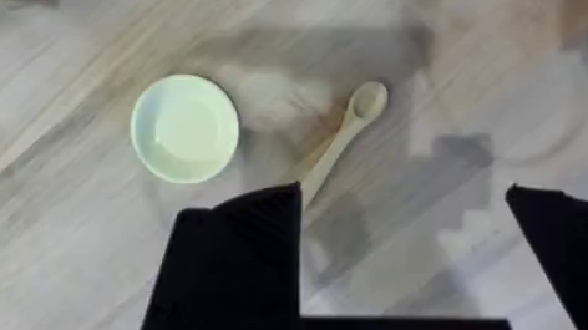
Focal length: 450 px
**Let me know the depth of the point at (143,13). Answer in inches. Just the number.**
13.2

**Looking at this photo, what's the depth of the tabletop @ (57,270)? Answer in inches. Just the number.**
14.4

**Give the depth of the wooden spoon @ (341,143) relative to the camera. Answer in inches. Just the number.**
13.3

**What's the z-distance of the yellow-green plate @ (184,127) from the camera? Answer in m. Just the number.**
0.341

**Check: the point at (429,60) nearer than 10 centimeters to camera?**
No

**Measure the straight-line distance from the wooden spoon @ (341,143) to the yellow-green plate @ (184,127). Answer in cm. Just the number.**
11.8

